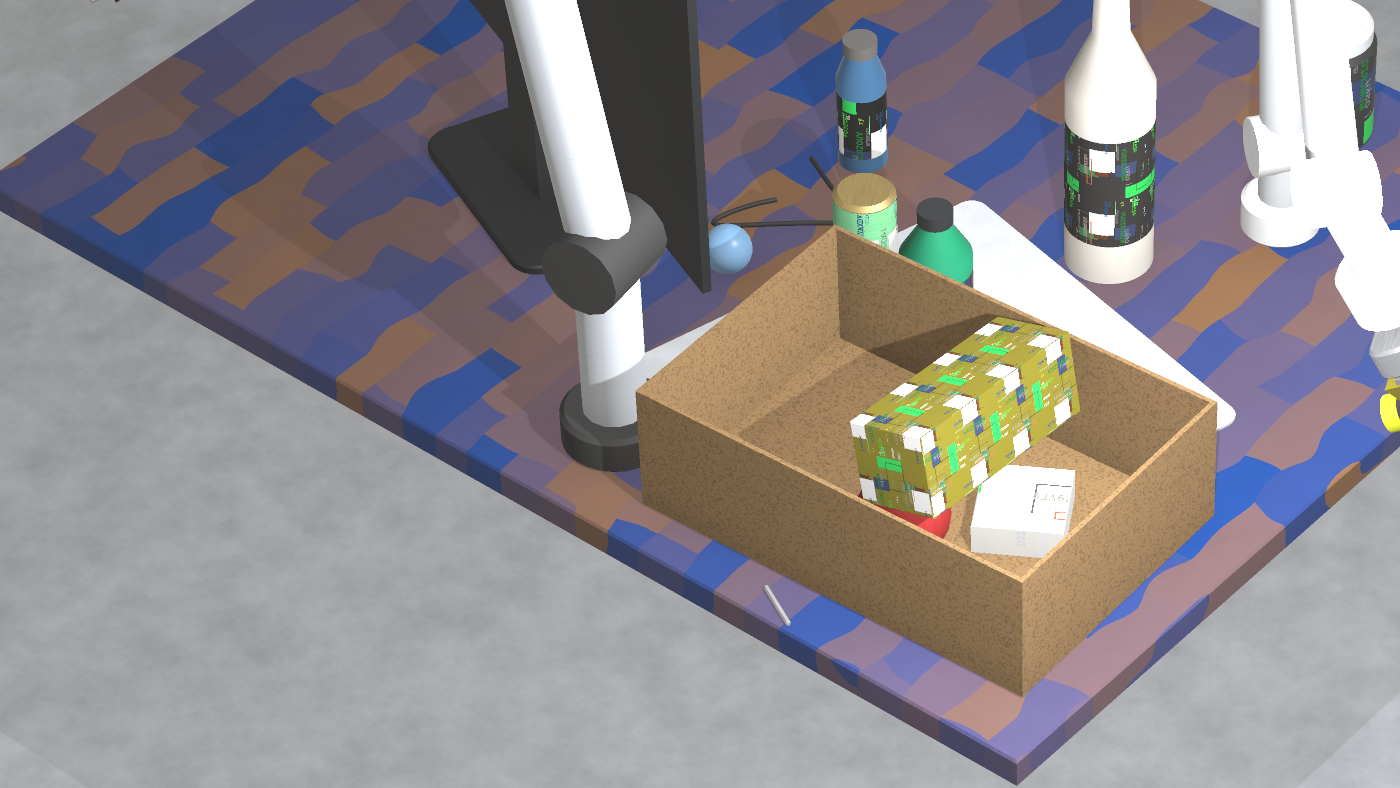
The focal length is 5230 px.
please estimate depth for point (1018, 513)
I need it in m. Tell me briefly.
About 4.15m from the camera.
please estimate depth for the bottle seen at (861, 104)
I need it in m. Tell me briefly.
About 4.50m from the camera.
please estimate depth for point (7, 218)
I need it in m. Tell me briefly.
About 6.04m from the camera.
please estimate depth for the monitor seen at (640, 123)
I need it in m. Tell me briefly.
About 4.29m from the camera.
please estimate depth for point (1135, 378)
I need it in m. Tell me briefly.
About 4.15m from the camera.
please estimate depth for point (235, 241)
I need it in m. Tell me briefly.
About 4.51m from the camera.
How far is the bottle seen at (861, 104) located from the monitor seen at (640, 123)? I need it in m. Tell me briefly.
Best guess: 0.28m.
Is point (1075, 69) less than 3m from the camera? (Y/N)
N
